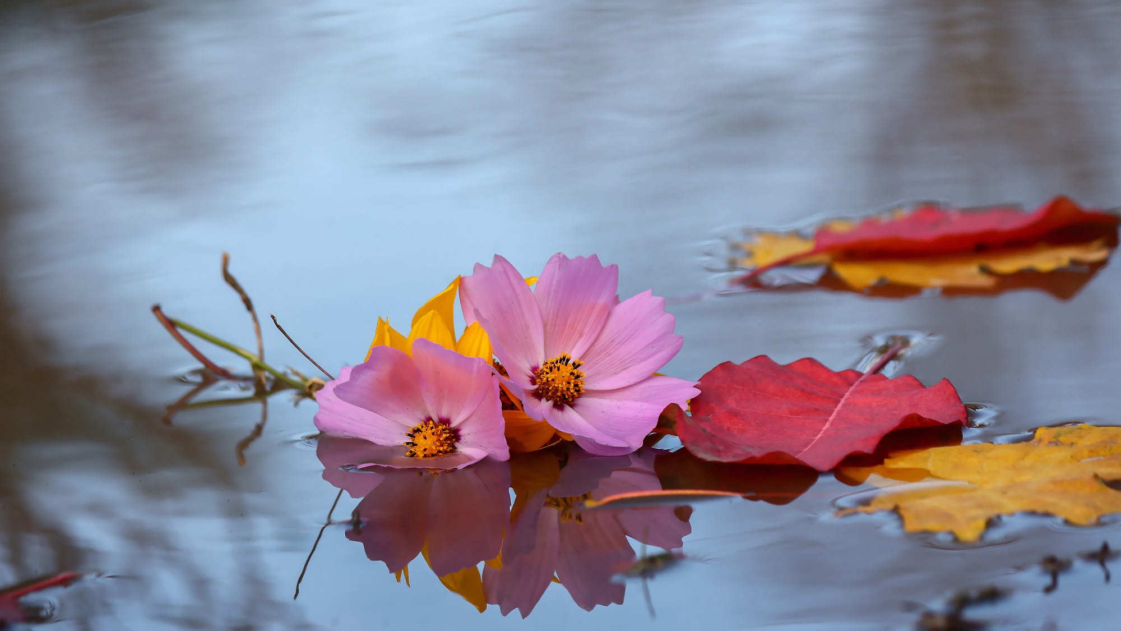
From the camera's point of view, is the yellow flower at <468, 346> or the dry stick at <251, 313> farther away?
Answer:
the dry stick
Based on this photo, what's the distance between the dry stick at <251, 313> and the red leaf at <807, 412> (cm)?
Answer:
approx. 18.9 cm
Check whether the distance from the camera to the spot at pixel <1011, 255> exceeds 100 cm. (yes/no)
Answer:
no
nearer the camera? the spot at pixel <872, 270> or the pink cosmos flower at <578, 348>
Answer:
the pink cosmos flower at <578, 348>
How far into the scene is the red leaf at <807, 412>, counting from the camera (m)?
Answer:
approx. 0.420 m
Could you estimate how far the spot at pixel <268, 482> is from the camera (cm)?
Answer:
approx. 41.5 cm
